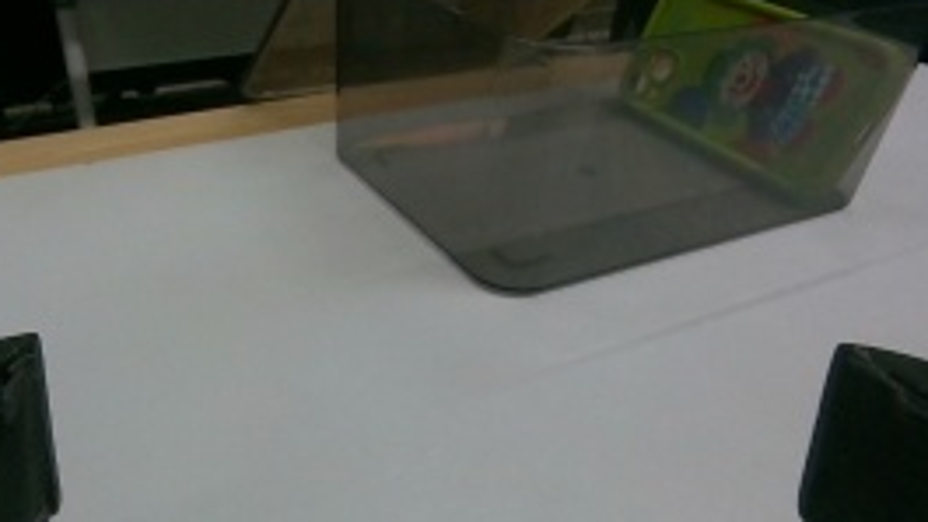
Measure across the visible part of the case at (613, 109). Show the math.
Actual span ~ 25.6 cm
Edge pixels: (339, 121), (899, 97)
Span in the image = sqrt((899 - 339)**2 + (121 - 97)**2) = 561 px
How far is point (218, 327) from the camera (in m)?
0.285
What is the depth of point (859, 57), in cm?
31.5
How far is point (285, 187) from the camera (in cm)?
37.8
